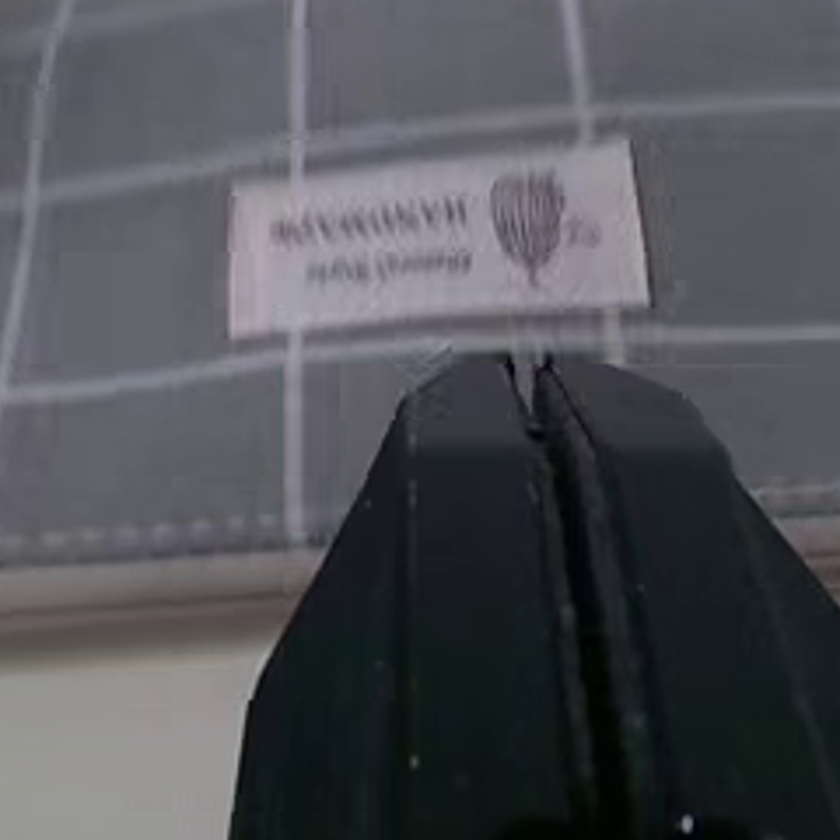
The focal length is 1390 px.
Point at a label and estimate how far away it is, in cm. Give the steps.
Pixel: (432, 250)
Endpoints: (230, 254), (642, 224)
Apparent size = √((642 - 230)² + (254 - 224)²) = 413 px
True size ≈ 5.5 cm
Depth = focal length × true size / apparent size = 1390 × 5.5 / 413 = 18.5 cm
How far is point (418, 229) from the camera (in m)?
0.184
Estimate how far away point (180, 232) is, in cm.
19.3
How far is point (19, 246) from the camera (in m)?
0.198
